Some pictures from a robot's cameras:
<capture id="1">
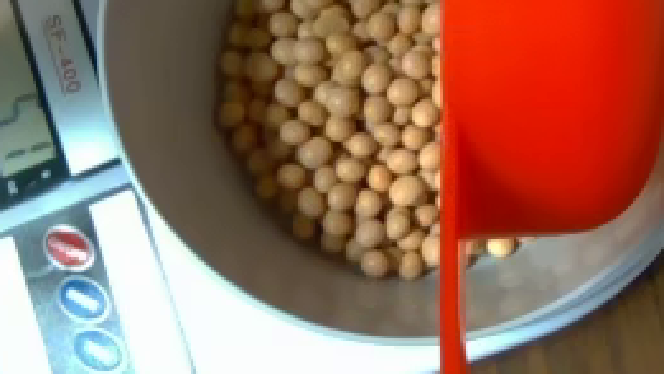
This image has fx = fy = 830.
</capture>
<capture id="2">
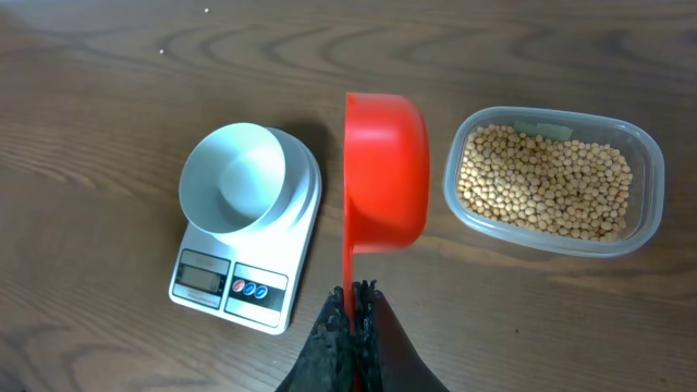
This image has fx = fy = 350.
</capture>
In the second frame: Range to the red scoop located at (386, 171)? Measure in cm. 9.4 cm.
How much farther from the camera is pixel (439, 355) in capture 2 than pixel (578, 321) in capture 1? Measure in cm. 10.6 cm.
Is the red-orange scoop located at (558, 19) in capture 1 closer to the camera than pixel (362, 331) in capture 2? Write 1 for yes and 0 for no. 0
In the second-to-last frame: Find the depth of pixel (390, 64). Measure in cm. 18.9 cm.
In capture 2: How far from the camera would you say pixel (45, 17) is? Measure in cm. 68.1 cm.
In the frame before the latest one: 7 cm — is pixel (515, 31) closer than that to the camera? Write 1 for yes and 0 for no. 0
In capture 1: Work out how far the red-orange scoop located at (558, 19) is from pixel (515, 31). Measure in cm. 0.6 cm.
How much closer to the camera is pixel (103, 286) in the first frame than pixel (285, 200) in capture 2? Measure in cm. 13.2 cm.
